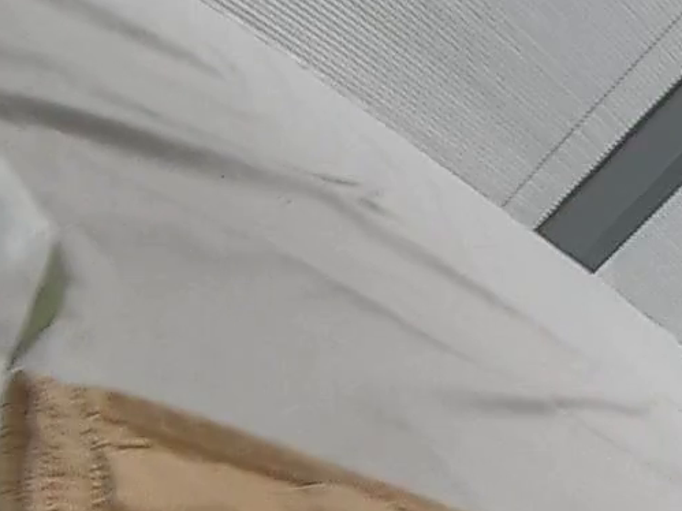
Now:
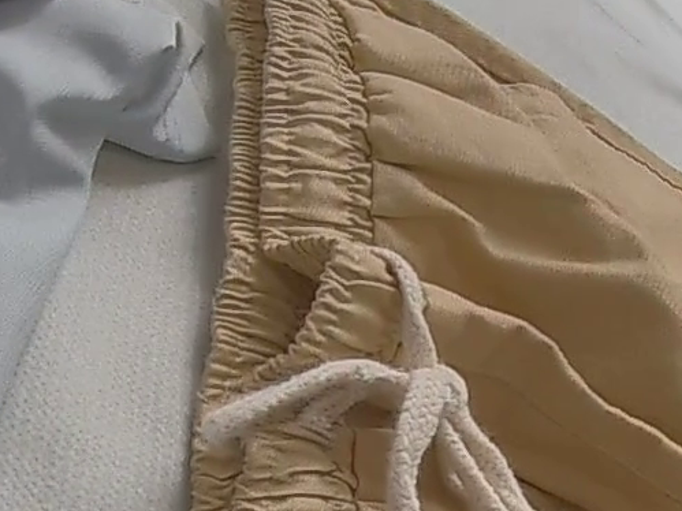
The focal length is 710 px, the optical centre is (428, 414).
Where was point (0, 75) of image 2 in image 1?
out of view
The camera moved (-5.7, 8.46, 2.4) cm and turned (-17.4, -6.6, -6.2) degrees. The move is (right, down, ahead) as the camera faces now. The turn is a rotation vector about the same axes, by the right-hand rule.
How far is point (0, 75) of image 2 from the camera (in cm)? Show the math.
Match in image 1: out of view, so can't triangulate
Estimated depth ≈ 13.3 cm
